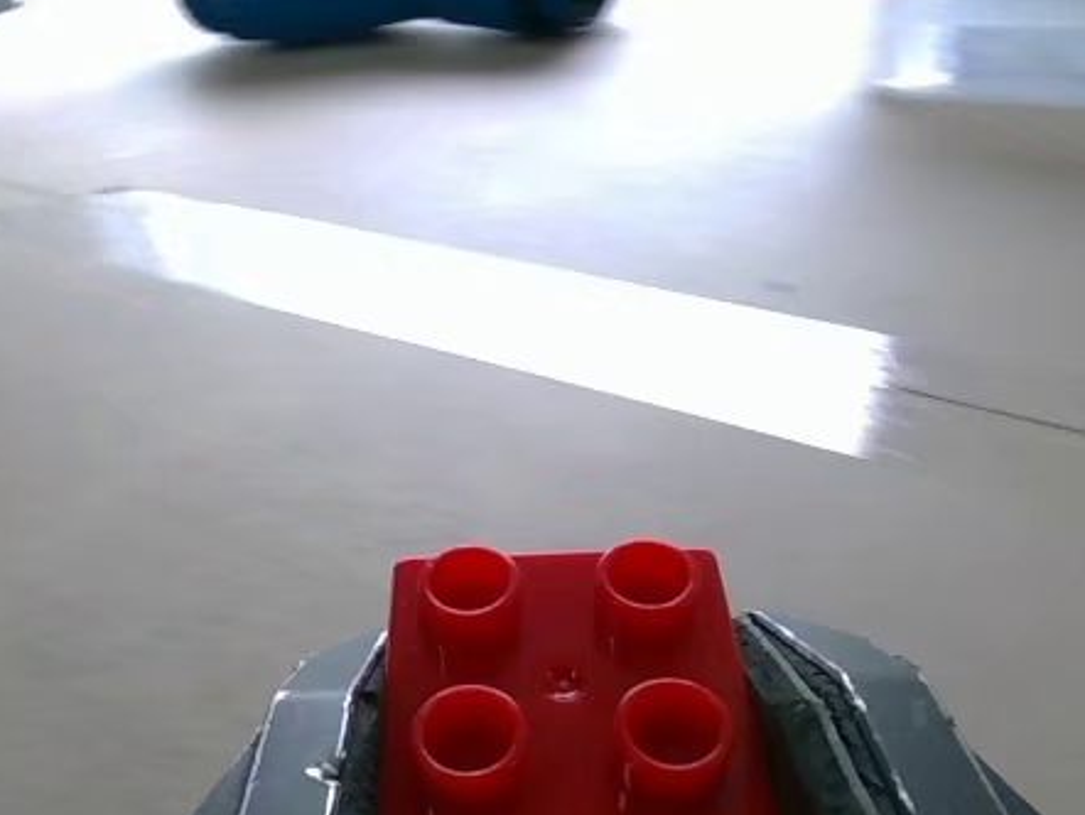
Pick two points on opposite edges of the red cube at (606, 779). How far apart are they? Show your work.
True span ~ 2.9 cm
Opposite edges: (382, 786), (765, 775)
Span in the image = sqrt((765 - 382)**2 + (786 - 775)**2) = 383 px
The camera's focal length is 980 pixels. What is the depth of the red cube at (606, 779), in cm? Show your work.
Depth = focal length * true span / span in the image = 980 * 2.9 / 383 = 7.4 cm
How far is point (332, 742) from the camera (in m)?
0.07
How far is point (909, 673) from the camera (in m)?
0.07
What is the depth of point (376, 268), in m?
0.34
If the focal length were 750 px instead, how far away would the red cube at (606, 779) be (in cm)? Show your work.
Depth = focal length * true span / span in the image = 750 * 2.9 / 383 = 5.7 cm
